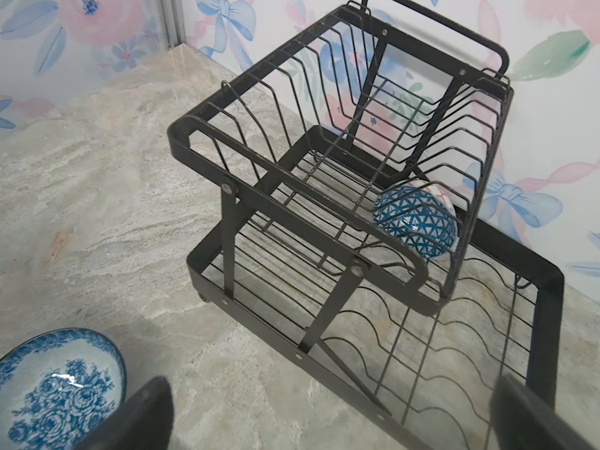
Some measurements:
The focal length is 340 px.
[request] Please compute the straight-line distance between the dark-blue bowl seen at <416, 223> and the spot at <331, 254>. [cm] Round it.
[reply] Approximately 24 cm.
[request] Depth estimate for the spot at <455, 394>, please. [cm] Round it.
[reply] Approximately 39 cm.
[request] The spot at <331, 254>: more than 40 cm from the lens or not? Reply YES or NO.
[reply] NO.
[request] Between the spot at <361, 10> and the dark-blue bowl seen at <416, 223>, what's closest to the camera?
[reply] The spot at <361, 10>.
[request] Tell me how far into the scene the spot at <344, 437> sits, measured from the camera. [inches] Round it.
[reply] Approximately 15 in.
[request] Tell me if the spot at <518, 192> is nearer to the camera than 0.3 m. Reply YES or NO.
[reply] NO.
